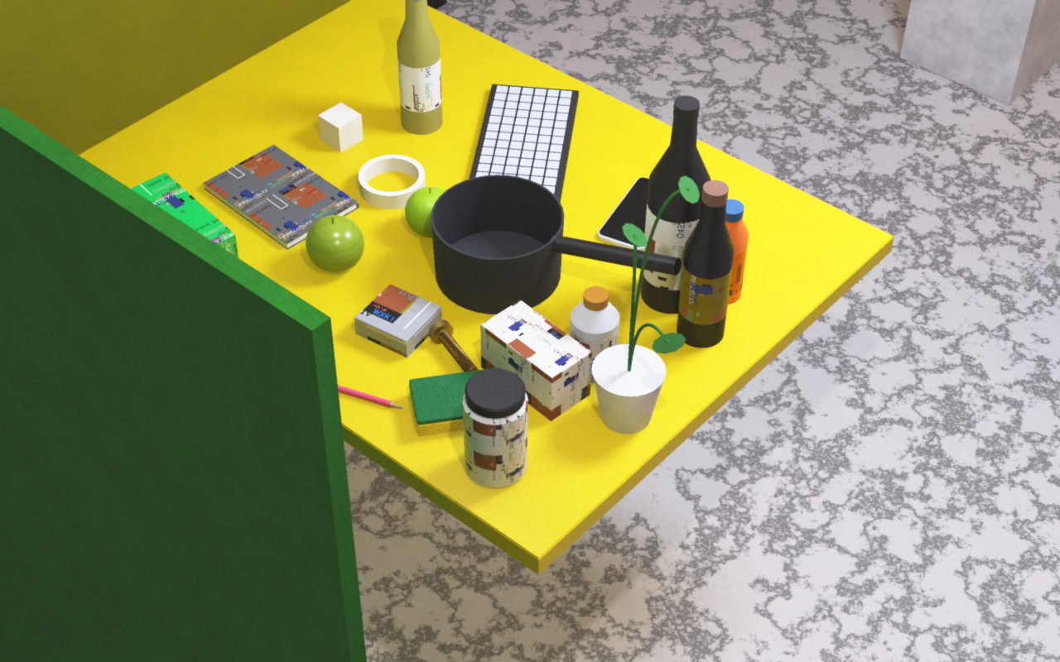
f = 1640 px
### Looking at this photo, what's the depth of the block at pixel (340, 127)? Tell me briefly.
About 2.31 meters from the camera.

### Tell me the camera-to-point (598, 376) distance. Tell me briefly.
About 1.90 meters from the camera.

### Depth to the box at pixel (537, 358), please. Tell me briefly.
Looks like 1.93 meters.

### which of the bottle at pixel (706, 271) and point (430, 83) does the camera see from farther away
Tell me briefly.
Point (430, 83) lies farther out.

